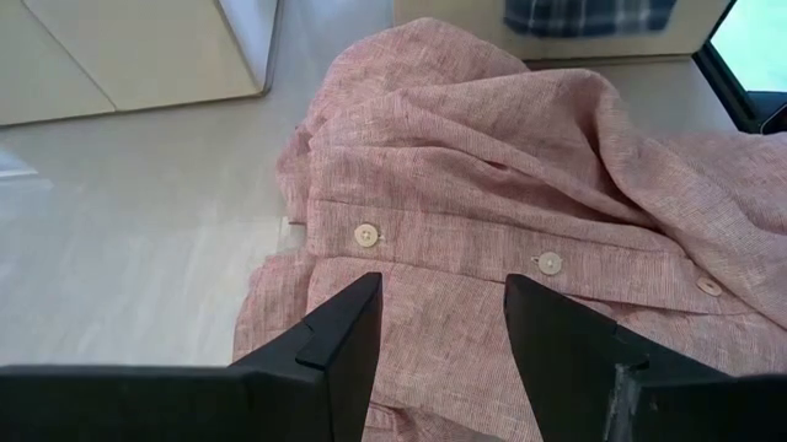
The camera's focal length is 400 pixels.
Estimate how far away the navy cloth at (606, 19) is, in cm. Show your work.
Physical span ≈ 14.6 cm
Edge pixels: (504, 19), (668, 19)
Span in pixels = 668 - 504 = 164 px
Distance from the camera = focal length × physical span / span in pixels = 400 × 14.6 / 164 = 35.6 cm
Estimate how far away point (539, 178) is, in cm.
23.2
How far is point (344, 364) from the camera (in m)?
0.068
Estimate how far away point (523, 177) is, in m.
0.233
